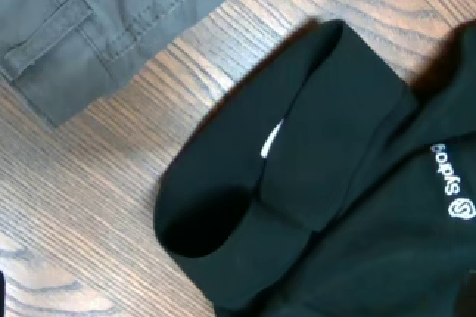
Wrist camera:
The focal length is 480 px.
- Does reaching the small white logo at (462, 210) mean moving the hand left or right?
A. right
B. left
- A.
